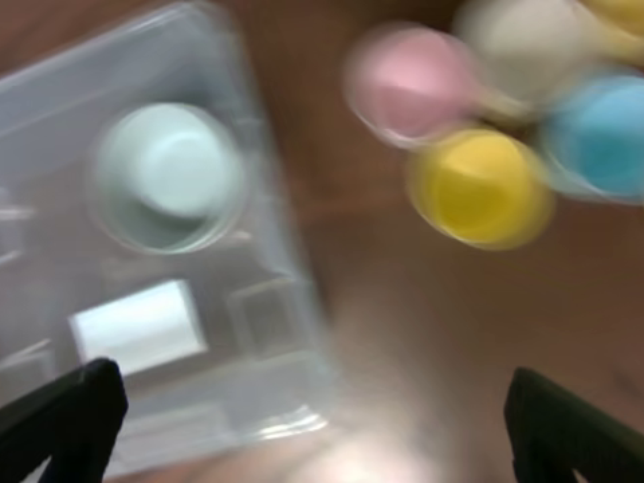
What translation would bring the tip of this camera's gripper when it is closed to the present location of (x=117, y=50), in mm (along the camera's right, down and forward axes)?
(-135, -163, 192)

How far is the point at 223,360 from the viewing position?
1.326 feet

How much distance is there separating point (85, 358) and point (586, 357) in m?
0.46

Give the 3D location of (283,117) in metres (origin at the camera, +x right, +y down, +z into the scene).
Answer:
(-0.035, -0.113, 0.396)

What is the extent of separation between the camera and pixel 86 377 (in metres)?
0.09

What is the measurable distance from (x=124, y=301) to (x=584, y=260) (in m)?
0.41

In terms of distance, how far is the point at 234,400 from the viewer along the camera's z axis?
0.40 m

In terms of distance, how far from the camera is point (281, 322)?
1.302 feet

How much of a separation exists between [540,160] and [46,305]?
463mm

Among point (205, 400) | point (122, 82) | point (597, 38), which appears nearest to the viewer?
point (597, 38)

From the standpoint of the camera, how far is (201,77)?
1.167 feet

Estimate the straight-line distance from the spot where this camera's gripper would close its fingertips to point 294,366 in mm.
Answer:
312

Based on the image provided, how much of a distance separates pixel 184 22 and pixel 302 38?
0.477 feet

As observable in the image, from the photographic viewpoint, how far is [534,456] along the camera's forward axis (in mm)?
84

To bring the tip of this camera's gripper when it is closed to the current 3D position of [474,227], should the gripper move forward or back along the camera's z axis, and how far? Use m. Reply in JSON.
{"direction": "forward", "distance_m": 0.203}

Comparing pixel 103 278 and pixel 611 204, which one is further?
pixel 103 278

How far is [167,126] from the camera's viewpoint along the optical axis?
37.6 cm

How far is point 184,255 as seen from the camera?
405 millimetres

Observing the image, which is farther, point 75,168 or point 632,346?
point 75,168

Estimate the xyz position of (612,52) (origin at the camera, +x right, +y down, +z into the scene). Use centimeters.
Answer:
(19.3, -12.6, 29.3)

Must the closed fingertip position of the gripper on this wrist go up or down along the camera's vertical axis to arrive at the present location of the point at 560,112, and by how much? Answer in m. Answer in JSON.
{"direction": "up", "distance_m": 0.122}

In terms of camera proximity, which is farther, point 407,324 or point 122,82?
point 407,324

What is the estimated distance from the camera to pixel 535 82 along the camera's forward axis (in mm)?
292

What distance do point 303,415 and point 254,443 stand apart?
0.06m

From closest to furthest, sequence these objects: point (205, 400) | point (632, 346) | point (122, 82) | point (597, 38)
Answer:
point (597, 38)
point (122, 82)
point (632, 346)
point (205, 400)

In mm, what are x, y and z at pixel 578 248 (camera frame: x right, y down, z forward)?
(212, 6, 364)

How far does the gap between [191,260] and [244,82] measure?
173mm
